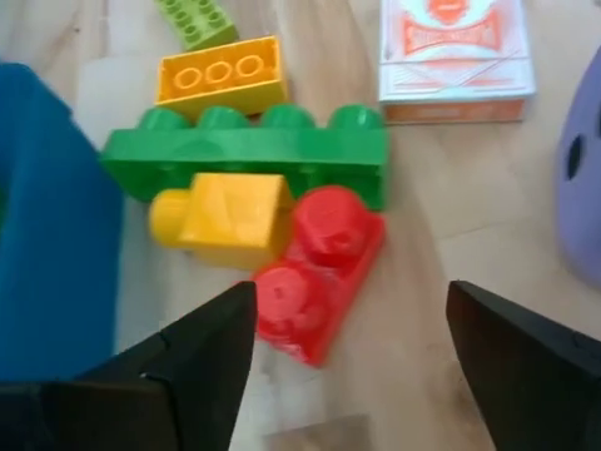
Query: is there a red brick here
Result: yes
Query: In this picture, how far from the camera is the spot at (x=178, y=256) in cm?
Result: 19.3 centimetres
Query: From the spot at (x=188, y=396), how far is the spot at (x=420, y=172) in cm?
Result: 14.9 centimetres
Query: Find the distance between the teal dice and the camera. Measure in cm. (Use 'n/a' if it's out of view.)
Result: n/a
